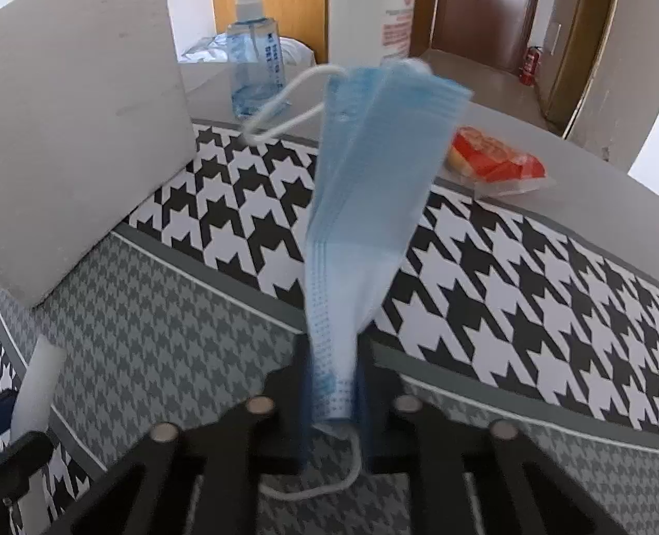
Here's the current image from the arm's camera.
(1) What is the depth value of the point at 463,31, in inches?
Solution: 94.8 inches.
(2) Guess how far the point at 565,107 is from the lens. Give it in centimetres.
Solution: 169.8 centimetres.
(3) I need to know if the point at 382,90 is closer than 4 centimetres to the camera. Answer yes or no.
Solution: No.
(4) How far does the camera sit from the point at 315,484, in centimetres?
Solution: 9.7 centimetres.
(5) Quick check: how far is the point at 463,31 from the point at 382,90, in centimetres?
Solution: 361.5 centimetres.
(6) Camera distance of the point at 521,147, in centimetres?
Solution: 22.8 centimetres.
